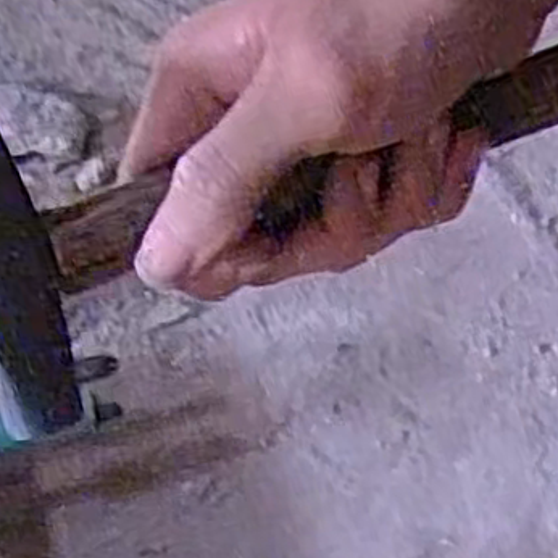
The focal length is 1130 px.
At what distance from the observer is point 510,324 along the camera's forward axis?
63.5cm

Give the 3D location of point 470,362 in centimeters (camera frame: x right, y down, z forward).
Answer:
(10.7, 4.6, 62.6)

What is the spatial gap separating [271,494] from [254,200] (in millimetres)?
357

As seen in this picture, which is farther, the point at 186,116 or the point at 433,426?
the point at 433,426

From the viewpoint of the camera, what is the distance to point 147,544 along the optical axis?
591 mm

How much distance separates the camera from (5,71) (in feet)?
2.43

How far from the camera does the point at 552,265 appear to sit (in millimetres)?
648

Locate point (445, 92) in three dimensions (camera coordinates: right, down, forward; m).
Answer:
(0.041, -0.046, 0.282)

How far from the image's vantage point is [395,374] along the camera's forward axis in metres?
0.63

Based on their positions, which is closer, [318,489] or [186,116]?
[186,116]

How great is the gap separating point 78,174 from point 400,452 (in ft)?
0.87

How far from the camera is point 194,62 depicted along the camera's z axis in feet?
0.93

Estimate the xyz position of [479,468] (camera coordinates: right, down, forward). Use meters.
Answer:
(0.108, 0.102, 0.595)

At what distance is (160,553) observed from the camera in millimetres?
589

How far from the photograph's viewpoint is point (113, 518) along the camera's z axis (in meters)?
0.60

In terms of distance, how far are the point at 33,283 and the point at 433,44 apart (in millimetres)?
112

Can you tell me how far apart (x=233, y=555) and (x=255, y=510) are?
0.03 metres

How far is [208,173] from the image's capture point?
270 mm

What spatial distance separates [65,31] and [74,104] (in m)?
0.07
